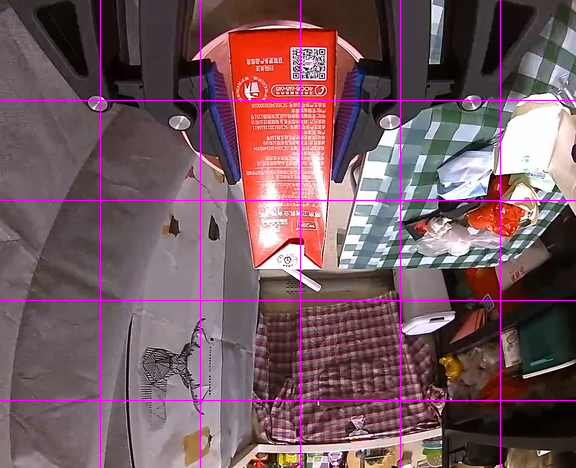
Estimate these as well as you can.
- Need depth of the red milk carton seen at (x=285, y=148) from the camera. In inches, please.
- 4.2 inches.
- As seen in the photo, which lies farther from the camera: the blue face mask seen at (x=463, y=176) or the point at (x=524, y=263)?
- The point at (x=524, y=263).
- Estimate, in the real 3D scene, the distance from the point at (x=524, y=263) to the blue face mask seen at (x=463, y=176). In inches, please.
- 21.2 inches.
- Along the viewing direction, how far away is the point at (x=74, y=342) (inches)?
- 7.2 inches.
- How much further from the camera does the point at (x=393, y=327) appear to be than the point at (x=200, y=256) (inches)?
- 22.3 inches.
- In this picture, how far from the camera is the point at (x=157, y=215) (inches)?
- 11.8 inches.
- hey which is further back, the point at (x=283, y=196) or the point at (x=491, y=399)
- The point at (x=491, y=399).
